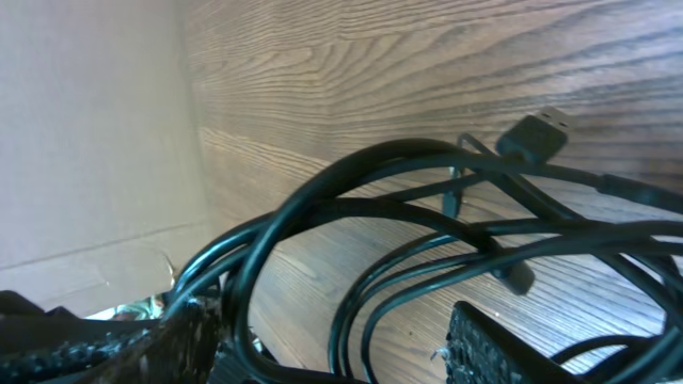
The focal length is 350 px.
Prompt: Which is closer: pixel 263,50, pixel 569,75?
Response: pixel 569,75

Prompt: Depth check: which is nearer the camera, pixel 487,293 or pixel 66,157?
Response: pixel 487,293

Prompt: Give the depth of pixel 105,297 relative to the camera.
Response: 74.3 centimetres

